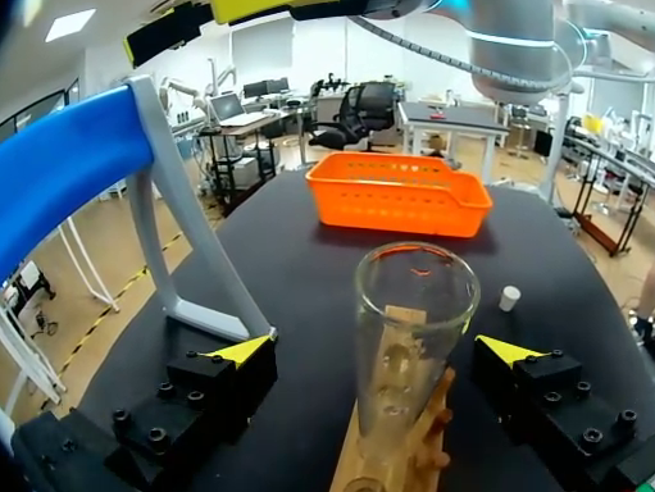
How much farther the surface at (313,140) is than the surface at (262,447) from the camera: 2067 millimetres.
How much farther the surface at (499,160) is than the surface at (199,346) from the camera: 2837 millimetres.
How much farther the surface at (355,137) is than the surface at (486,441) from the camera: 2048 millimetres.
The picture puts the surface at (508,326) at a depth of 251 millimetres.
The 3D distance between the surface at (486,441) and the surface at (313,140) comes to 2371 millimetres.
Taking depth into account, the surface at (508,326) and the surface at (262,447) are 285 millimetres apart.
